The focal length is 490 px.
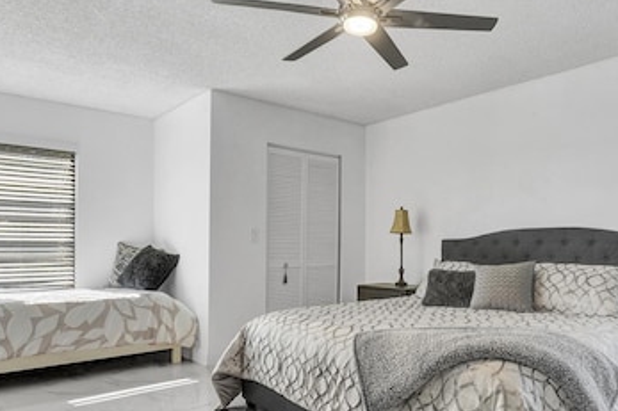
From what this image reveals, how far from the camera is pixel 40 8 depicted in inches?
129

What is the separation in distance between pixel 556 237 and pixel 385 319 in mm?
1708

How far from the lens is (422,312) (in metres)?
3.22

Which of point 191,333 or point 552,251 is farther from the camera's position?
point 191,333

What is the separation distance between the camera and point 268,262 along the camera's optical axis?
16.1 ft

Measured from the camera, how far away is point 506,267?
3.30 meters

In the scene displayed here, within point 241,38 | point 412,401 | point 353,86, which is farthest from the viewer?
point 353,86

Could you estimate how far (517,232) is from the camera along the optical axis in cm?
393

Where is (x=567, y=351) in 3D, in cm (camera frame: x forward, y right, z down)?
(185, 106, 60)

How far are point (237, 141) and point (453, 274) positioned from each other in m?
2.35

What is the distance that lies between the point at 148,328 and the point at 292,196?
1.83 metres

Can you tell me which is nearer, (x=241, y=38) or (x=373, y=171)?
(x=241, y=38)

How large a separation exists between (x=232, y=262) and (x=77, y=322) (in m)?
1.31

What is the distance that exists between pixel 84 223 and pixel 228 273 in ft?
5.74

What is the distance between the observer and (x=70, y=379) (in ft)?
13.8

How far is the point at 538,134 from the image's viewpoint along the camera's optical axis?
3940 mm

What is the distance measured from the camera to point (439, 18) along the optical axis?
7.32ft

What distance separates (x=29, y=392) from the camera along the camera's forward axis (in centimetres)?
389

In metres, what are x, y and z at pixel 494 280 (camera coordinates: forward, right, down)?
(3.26, 1.30, 0.53)

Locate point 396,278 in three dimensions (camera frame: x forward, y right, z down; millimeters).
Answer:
(5109, 946, 787)

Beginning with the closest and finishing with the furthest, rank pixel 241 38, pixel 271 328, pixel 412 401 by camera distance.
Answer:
pixel 412 401 < pixel 271 328 < pixel 241 38

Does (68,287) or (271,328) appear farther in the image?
(68,287)

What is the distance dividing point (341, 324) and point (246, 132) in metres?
2.58
